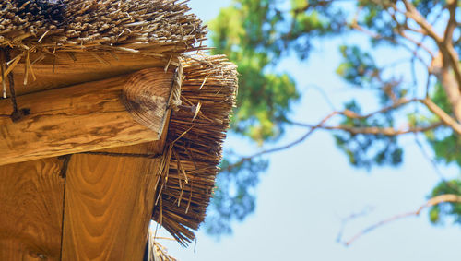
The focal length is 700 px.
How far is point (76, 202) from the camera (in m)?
1.875
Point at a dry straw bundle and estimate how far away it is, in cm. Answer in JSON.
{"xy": [195, 144], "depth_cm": 189.3}
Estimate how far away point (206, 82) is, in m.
1.800
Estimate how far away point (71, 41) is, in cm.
151.4
